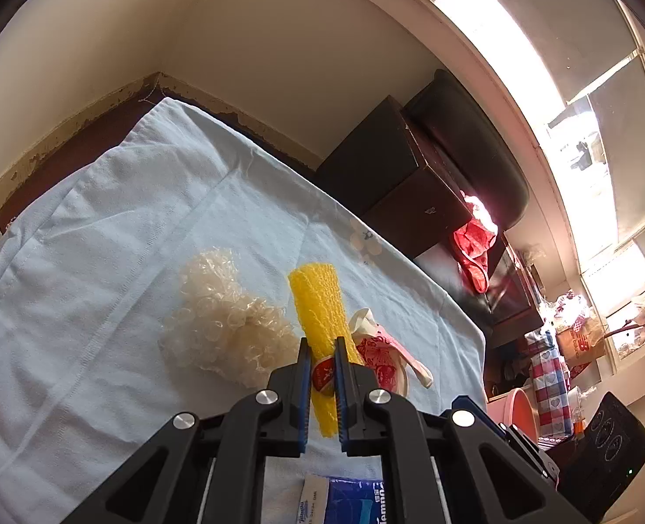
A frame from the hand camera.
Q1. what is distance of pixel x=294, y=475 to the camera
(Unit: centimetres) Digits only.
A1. 12.6

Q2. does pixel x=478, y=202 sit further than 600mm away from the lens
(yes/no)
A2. yes

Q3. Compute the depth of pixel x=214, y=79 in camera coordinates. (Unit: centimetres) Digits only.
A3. 94.2

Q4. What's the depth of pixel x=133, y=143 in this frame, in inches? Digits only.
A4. 6.0

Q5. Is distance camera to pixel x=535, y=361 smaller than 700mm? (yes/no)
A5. no

